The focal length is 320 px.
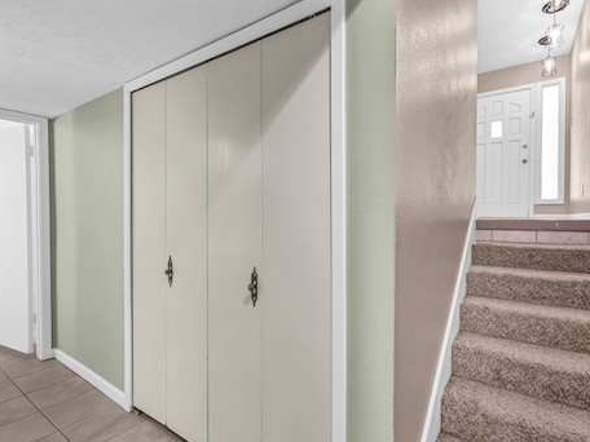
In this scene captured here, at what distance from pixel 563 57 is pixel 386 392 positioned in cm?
502

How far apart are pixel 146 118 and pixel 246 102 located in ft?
3.19

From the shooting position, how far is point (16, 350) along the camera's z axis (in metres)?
3.45

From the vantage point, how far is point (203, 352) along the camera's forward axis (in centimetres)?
188

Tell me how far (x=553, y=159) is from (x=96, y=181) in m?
5.22

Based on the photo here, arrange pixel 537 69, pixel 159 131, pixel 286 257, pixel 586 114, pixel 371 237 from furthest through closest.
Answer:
pixel 537 69 → pixel 586 114 → pixel 159 131 → pixel 286 257 → pixel 371 237

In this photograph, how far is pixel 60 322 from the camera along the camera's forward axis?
3215 mm

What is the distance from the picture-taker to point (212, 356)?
1.82m

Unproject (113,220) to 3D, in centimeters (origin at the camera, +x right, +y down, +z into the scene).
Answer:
(-135, 0, 257)

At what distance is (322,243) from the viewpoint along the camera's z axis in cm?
136

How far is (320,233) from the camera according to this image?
1.37 metres

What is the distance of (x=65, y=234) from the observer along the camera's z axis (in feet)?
10.3

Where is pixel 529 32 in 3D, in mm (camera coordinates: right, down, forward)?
(2695, -2150, 3501)

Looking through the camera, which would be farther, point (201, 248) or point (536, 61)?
point (536, 61)

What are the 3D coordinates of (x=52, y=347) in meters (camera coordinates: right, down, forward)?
(-2.28, 1.20, 3.29)

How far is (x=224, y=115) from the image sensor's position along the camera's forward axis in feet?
5.80

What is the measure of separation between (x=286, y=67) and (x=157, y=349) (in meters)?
1.89

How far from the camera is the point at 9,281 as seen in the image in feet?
11.4

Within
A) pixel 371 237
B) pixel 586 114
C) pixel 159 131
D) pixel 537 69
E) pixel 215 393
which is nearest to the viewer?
pixel 371 237

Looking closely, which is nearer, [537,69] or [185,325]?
[185,325]

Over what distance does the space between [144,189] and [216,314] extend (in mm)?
1054

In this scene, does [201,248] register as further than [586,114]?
No

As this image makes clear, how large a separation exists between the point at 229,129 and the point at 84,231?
190 cm
